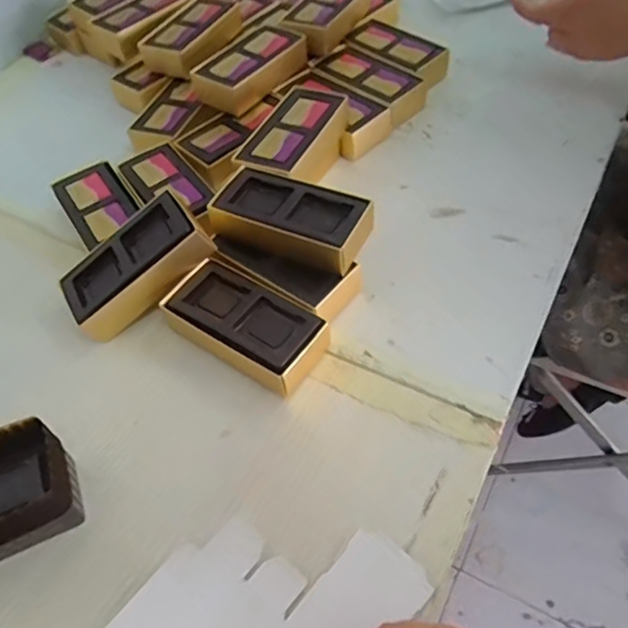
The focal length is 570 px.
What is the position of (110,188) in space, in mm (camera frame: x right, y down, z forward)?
(-180, -111, 507)

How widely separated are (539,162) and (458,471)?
0.31 metres

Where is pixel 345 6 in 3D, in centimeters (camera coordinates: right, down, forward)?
(3.4, -33.2, 62.1)

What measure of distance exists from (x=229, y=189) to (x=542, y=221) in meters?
0.26

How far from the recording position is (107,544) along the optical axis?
1.142 ft

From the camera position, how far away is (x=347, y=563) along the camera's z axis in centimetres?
33.0

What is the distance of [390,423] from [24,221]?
383 millimetres

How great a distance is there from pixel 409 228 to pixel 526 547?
753mm

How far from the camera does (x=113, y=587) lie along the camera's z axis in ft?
1.08

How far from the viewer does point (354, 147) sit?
536 millimetres

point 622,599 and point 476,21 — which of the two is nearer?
point 476,21

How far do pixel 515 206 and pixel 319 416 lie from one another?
0.833ft

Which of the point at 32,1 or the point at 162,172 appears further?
the point at 32,1

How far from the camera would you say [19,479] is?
0.34 metres

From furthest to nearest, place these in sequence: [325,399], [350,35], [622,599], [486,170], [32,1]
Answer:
[622,599] → [32,1] → [350,35] → [486,170] → [325,399]

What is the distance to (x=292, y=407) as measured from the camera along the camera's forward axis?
396mm

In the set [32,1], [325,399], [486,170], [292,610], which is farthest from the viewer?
[32,1]

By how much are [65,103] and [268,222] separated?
38.8cm

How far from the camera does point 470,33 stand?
66.5 centimetres

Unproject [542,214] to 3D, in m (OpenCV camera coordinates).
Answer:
(0.191, -0.083, 0.480)

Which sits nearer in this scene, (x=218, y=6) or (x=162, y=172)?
(x=162, y=172)

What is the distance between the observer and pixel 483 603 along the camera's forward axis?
3.155ft

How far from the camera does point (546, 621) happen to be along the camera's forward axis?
3.059 ft
